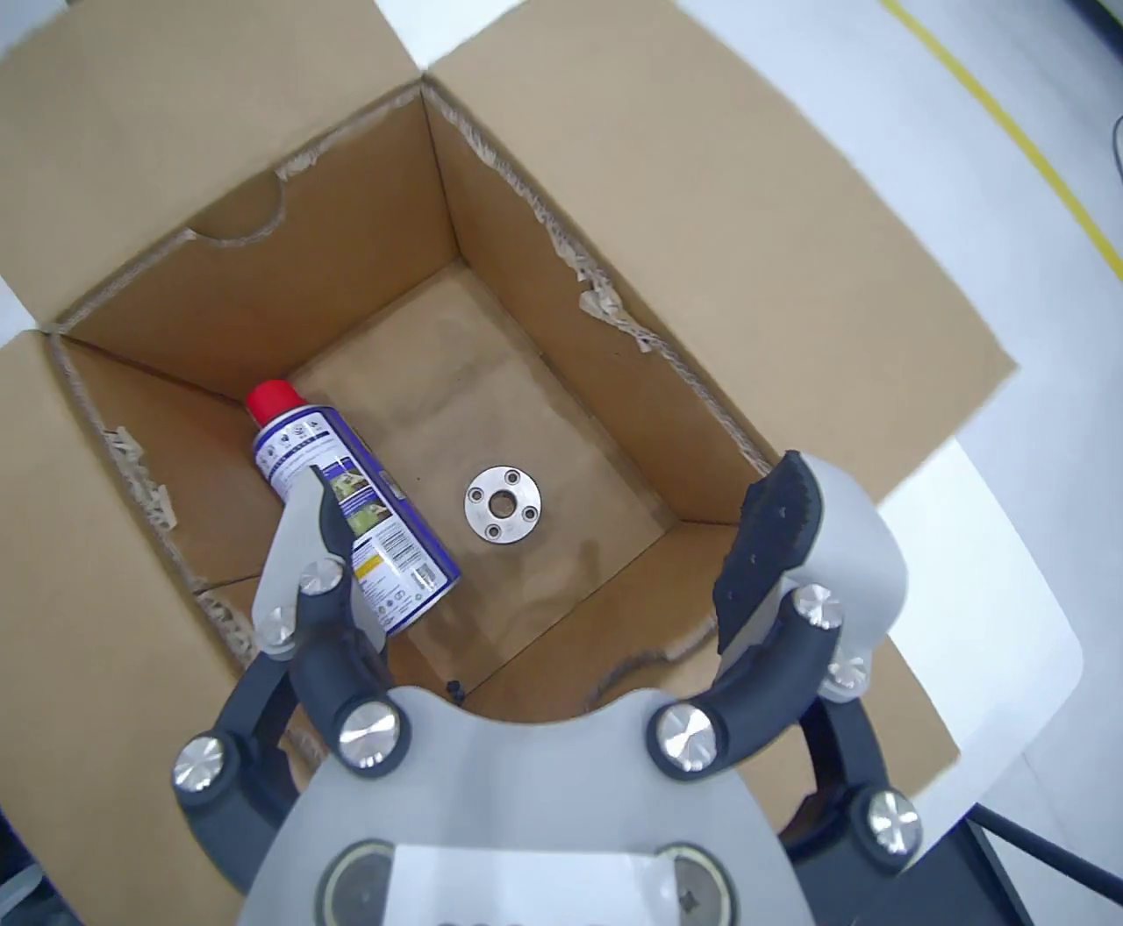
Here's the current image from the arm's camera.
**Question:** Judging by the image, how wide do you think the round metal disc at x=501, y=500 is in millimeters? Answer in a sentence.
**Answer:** The round metal disc at x=501, y=500 measures 55 mm across.

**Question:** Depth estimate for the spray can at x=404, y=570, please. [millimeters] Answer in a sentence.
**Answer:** Along the camera's viewing axis, the spray can at x=404, y=570 is 256 mm out.

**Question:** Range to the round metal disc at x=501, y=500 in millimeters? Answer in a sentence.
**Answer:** The round metal disc at x=501, y=500 appears at a camera distance of 312 mm.

